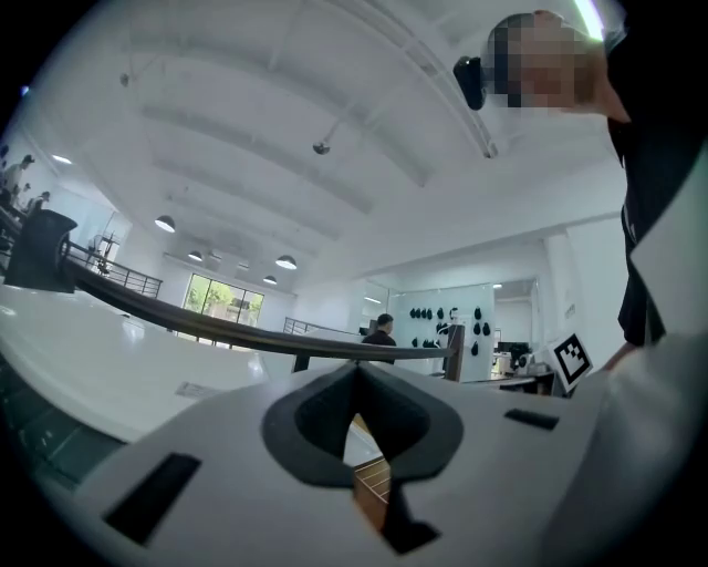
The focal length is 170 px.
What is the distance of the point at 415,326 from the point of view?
409.3cm

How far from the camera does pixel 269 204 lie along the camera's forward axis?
363.8 centimetres

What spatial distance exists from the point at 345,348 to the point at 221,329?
513mm

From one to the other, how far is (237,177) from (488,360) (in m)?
6.347

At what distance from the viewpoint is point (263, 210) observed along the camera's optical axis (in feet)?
12.344

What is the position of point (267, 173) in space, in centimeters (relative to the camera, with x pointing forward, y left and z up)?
(281.8, 178.1, 220.8)

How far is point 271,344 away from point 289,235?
469.5 centimetres

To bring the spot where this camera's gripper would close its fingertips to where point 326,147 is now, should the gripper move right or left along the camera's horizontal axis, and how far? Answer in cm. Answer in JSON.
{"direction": "left", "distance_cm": 31.9}

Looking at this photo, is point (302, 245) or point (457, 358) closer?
point (457, 358)

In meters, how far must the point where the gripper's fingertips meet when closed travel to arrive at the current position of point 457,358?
1.897

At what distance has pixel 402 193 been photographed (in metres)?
3.007

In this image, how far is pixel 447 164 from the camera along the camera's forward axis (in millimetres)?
2179

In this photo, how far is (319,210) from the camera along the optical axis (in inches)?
148.47

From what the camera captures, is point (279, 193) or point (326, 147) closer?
point (326, 147)

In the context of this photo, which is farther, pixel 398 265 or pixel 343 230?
pixel 343 230

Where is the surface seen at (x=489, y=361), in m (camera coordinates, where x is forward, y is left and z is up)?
(2.422, -2.531, -1.509)

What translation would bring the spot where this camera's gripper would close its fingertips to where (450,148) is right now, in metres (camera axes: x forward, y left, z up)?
(1.804, -1.457, 2.065)

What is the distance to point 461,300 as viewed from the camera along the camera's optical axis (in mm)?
3408

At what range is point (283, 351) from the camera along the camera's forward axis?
0.583 m

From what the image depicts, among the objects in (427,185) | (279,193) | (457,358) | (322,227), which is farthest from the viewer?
(322,227)

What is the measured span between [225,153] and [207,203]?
72.64 inches

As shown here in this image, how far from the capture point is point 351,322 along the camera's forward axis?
3.755 m

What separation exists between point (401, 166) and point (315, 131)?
145.8 centimetres

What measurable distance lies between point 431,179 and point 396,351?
2946 mm

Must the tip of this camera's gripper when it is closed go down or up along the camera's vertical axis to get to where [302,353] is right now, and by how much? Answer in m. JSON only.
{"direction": "down", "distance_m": 0.242}

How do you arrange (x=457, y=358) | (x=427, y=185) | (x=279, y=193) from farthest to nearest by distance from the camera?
(x=279, y=193), (x=427, y=185), (x=457, y=358)

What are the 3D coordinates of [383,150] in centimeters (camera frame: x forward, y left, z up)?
(204.7, -42.5, 192.5)
